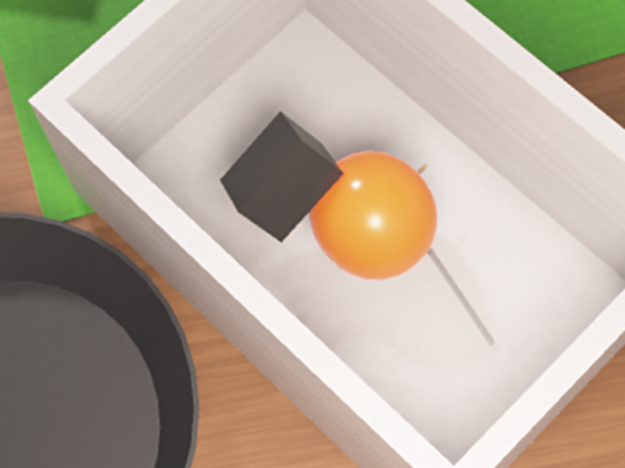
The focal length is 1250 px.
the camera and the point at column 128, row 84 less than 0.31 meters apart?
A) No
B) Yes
A
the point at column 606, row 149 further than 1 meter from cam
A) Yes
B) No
B
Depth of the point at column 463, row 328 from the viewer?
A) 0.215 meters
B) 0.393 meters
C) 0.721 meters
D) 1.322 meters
C
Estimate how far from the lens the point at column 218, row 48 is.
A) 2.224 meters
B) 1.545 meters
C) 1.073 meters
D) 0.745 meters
D
